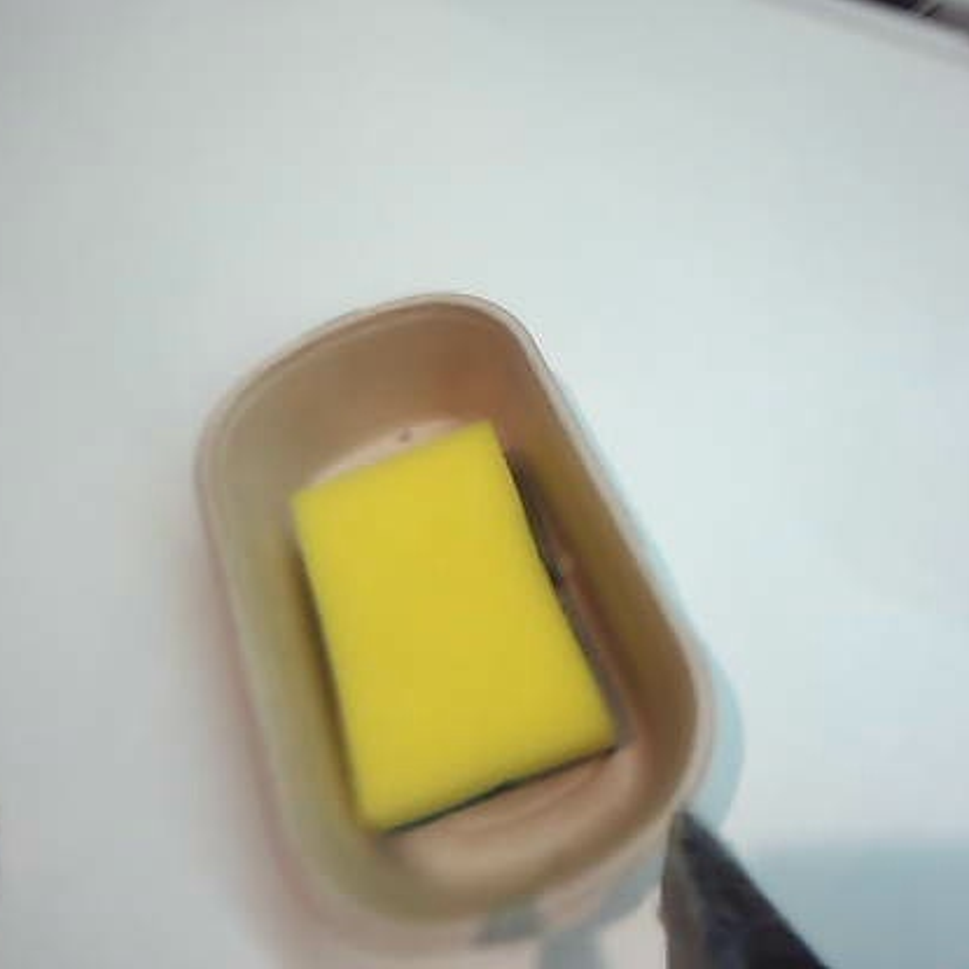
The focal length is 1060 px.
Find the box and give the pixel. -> column 229, row 552
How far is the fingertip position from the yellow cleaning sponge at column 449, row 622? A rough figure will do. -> 202mm
